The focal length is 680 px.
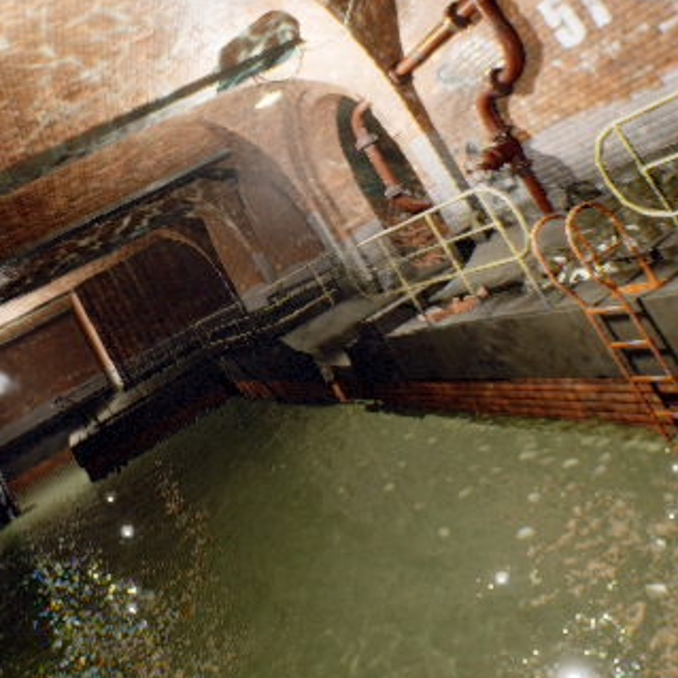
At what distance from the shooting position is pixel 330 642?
14427 millimetres

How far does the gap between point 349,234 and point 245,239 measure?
5615 mm

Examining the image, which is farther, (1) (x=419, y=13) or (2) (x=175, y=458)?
(2) (x=175, y=458)

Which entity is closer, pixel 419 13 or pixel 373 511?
pixel 419 13

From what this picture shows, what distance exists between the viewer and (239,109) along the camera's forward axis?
12813 millimetres

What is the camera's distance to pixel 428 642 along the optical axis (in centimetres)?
1249

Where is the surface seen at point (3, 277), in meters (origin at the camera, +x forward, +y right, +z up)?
(15.69, -8.32, 1.46)

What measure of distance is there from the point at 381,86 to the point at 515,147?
91.3 inches

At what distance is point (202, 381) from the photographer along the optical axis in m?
21.3

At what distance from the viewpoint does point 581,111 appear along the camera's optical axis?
8.17 m

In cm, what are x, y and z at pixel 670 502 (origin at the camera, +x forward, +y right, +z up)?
(721, 286, -135)

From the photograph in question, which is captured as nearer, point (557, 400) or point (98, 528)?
point (557, 400)

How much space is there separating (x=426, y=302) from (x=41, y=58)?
20.8ft

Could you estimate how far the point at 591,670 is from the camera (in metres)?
9.87

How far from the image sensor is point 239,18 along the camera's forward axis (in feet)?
27.0

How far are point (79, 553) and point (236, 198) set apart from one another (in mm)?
17763

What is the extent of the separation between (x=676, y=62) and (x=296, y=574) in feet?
46.7

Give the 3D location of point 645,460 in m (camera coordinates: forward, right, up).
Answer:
(7.14, 2.65, -0.99)

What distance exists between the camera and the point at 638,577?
8.38 m

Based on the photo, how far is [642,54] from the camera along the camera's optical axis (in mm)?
7171

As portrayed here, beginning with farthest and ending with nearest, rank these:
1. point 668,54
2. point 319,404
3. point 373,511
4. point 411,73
point 373,511, point 319,404, point 411,73, point 668,54

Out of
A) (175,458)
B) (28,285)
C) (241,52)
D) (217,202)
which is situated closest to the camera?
(241,52)

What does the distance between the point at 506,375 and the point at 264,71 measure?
18.2ft
